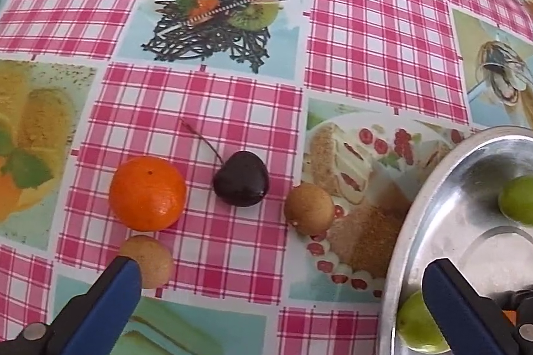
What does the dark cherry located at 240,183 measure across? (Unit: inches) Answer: 1.0 in
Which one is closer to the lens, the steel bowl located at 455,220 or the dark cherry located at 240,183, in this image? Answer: the dark cherry
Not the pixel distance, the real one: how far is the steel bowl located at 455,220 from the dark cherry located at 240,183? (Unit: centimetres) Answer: 13.5 cm
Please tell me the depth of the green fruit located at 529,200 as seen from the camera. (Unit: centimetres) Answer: 17.3 cm
